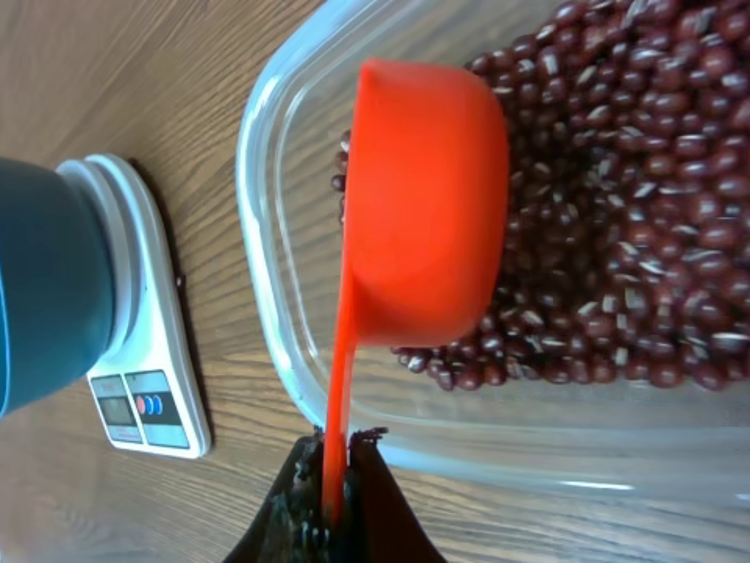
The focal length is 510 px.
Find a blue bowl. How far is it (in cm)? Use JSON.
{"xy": [21, 232], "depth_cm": 26.7}
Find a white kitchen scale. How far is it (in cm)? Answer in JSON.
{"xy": [142, 382], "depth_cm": 35.1}
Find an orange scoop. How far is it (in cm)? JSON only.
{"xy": [427, 174], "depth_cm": 9.0}
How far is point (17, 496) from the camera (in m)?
0.764
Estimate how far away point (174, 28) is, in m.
0.315
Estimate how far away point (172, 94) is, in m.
0.323
